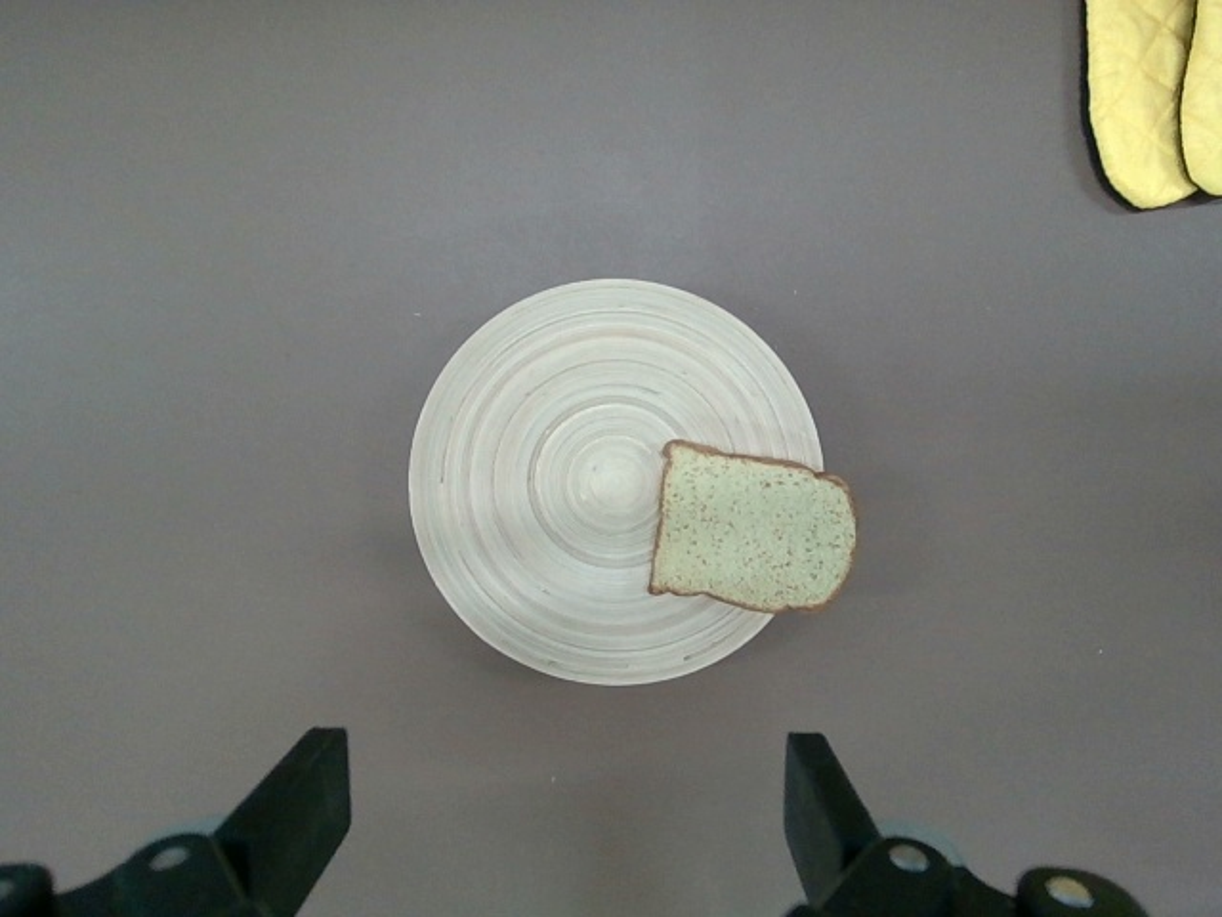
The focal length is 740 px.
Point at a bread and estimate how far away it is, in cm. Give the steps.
Pixel: (755, 532)
Opposite edges: (660, 516), (853, 550)
Size in pixels = sqrt((853 - 660)^2 + (550 - 516)^2) = 196 px
True size ≈ 13.8 cm
Distance = focal length * true size / size in pixels = 740 * 13.8 / 196 = 52.1 cm
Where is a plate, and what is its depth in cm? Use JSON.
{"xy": [554, 516], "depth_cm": 56.5}
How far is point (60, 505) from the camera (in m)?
0.57
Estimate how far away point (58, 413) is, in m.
0.56
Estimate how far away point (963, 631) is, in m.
0.59
